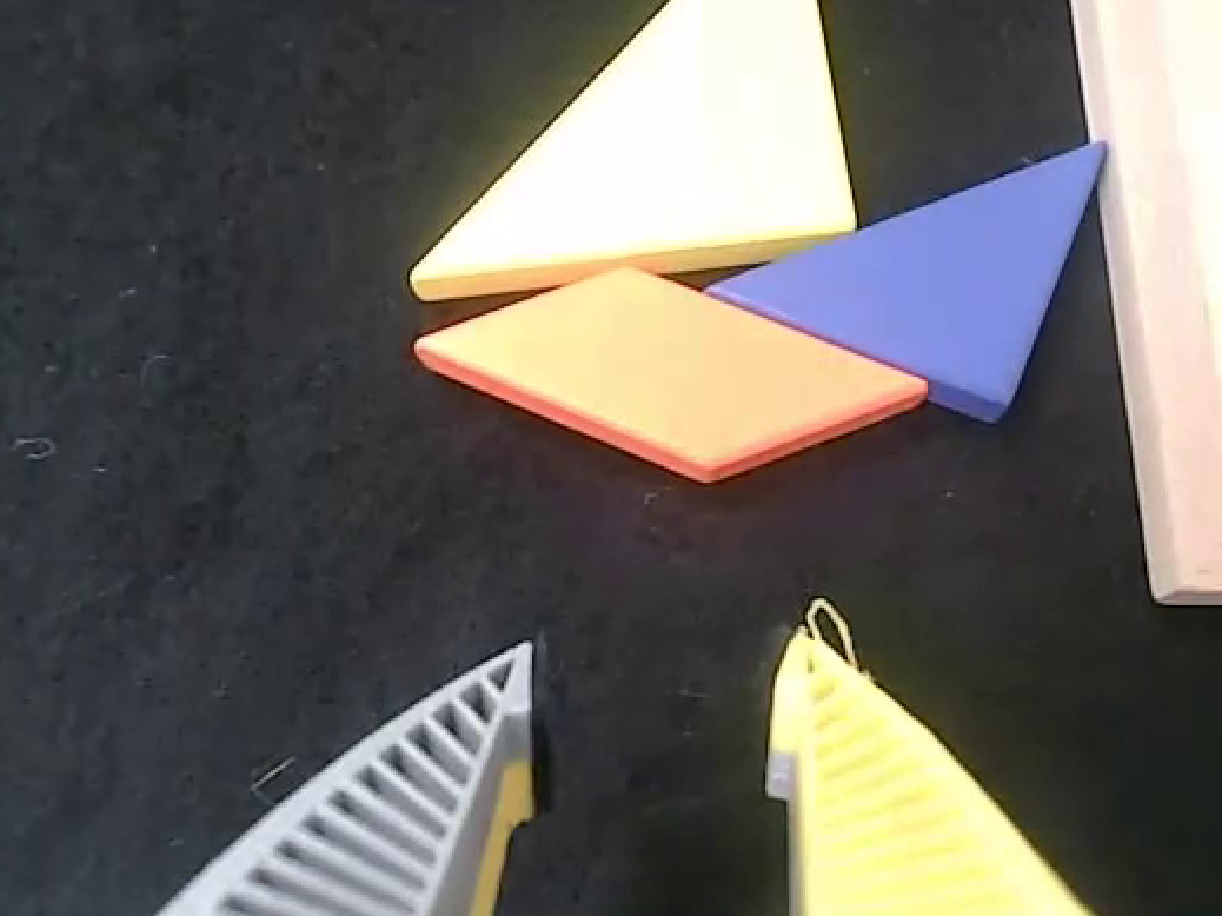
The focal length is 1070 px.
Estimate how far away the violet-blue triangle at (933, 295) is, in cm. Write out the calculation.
Physical span ≈ 3.4 cm
Edge pixels: (902, 214), (979, 417)
Span in the image = √((979 - 902)² + (417 - 214)²) = 217 px
Depth = focal length · physical span / span in the image = 1070 · 3.4 / 217 = 16.8 cm
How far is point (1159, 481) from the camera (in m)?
0.149
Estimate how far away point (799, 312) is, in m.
0.158
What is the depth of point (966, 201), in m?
0.163
